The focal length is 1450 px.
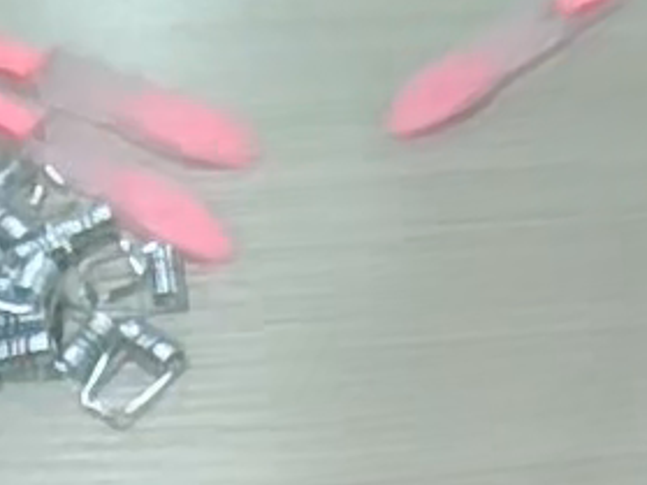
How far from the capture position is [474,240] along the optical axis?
345 millimetres

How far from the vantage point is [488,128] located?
363 millimetres

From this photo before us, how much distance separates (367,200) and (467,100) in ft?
0.131

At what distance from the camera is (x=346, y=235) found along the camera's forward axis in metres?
0.348

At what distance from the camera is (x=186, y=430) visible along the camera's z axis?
1.047 ft

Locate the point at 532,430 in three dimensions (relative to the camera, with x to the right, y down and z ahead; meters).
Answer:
(0.046, 0.041, 0.316)

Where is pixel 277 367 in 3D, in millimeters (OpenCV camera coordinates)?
(-10, 28, 329)

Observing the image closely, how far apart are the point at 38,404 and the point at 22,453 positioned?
12 millimetres

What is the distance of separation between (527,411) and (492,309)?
27 millimetres

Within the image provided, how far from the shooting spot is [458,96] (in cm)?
37.1

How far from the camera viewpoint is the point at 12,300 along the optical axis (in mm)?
327

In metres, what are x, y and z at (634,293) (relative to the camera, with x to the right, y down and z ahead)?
(0.072, 0.012, 0.330)

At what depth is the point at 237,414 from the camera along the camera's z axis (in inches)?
12.67

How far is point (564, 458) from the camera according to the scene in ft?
1.022

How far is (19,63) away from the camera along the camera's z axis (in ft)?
1.213
